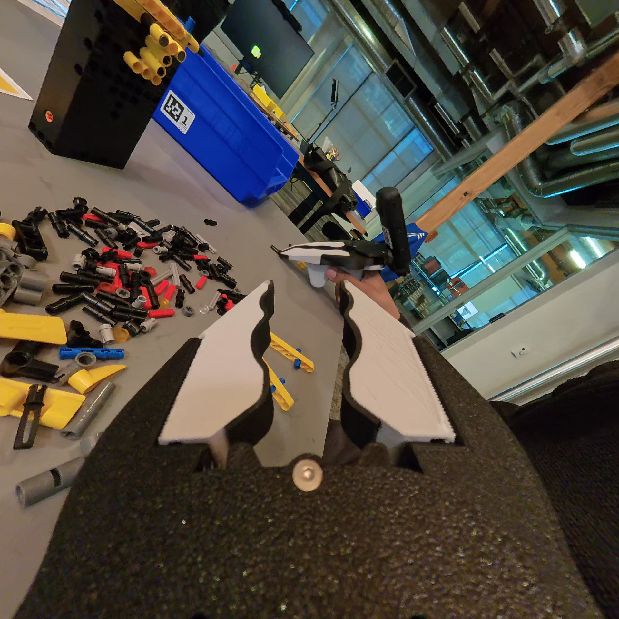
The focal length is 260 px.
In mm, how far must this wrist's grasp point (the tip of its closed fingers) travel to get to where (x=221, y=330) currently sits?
69

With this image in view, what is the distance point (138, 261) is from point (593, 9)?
3104 millimetres

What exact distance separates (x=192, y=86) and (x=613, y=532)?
0.564 metres

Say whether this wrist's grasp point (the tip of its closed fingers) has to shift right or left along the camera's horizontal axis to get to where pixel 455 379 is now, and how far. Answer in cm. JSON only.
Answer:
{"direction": "right", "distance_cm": 4.4}

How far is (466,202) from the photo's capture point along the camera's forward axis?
2.443 m

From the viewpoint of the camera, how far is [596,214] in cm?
282.7

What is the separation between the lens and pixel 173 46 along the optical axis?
17.0 centimetres

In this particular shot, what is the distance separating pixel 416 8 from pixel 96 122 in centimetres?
506.3

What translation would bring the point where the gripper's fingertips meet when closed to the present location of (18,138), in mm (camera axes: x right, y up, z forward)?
(-194, 99, 20)

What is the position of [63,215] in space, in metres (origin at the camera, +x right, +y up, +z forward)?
(-0.149, 0.057, 0.157)

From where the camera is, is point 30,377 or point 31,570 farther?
point 30,377

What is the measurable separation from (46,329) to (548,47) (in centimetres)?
435.7

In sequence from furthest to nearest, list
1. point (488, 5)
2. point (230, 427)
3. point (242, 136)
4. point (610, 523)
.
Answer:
point (488, 5), point (242, 136), point (610, 523), point (230, 427)

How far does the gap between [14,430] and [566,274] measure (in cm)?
504.2

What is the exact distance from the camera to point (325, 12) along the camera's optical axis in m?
4.914

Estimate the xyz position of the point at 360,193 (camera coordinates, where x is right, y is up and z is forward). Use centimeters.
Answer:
(48.1, 108.8, 244.5)

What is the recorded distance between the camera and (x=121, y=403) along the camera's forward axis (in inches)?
4.80

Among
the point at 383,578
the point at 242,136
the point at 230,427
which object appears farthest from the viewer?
the point at 242,136

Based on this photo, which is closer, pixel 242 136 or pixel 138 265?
pixel 138 265

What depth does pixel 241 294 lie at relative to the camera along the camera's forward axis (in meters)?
0.245

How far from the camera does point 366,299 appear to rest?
0.381ft

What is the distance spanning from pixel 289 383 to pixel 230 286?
0.105m

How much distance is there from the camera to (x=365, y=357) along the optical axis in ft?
0.280

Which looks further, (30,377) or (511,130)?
(511,130)

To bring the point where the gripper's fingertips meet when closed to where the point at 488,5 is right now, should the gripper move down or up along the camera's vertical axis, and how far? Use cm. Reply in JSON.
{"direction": "up", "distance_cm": 330.1}

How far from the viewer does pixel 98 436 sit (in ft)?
0.341

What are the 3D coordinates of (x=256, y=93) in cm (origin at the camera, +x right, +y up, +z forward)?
(-71.5, 288.6, 347.8)
